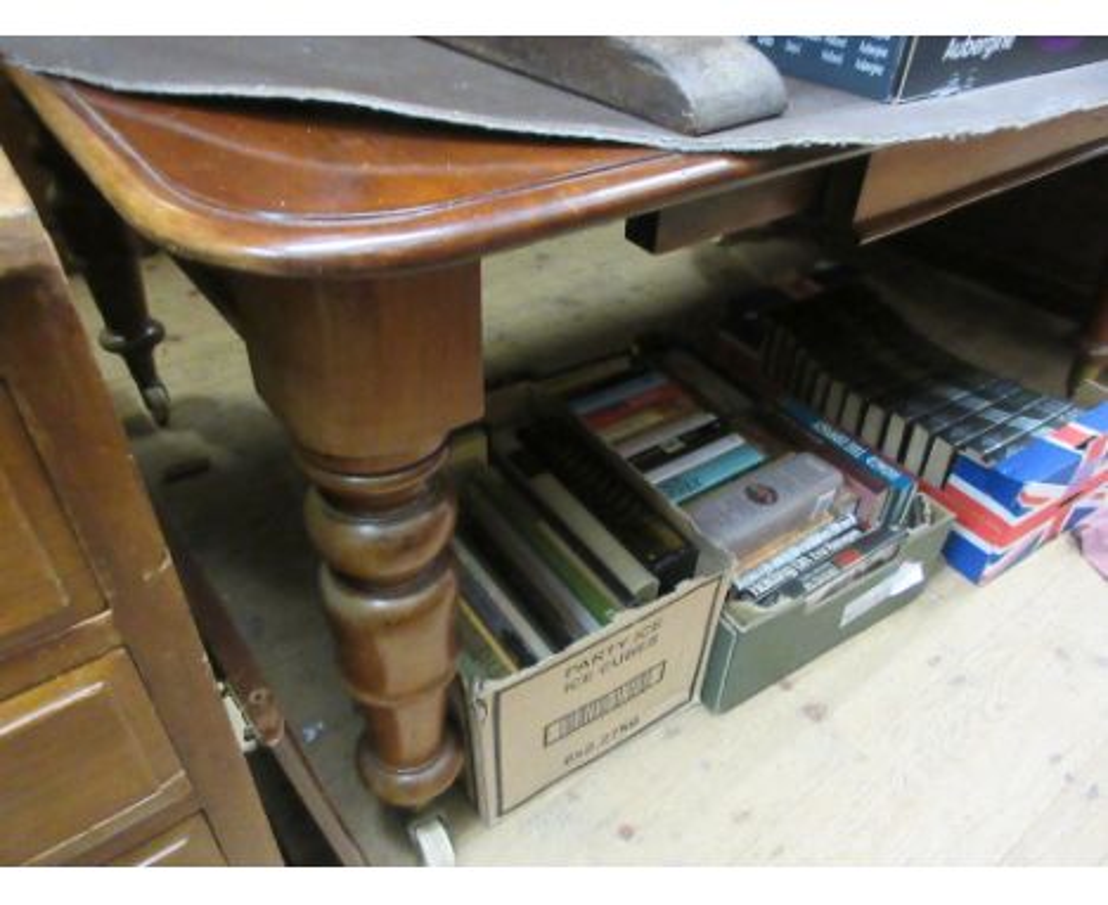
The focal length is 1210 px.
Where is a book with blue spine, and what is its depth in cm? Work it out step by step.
Location: (711, 472)
Edge pixels: (664, 493), (761, 451)
Span in the image = sqrt((761 - 664)^2 + (493 - 451)^2) = 106 px
Actual span: about 13.3 cm
Depth = focal length * actual span / span in the image = 1210 * 13.3 / 106 = 151.8 cm
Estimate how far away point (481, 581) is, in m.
1.365
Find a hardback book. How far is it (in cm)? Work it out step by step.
Location: (576, 520)
Edge pixels: (493, 432), (649, 600)
Span in the image = sqrt((649 - 493)^2 + (600 - 432)^2) = 229 px
Actual span: about 26.4 cm
Depth = focal length * actual span / span in the image = 1210 * 26.4 / 229 = 139.5 cm
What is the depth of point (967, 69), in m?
1.033
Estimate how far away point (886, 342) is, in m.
1.838
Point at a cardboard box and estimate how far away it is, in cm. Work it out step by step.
Location: (585, 676)
Edge pixels: (491, 823), (690, 534)
Span in the image = sqrt((690 - 491)^2 + (823 - 534)^2) = 351 px
Actual span: about 37.6 cm
Depth = focal length * actual span / span in the image = 1210 * 37.6 / 351 = 129.6 cm
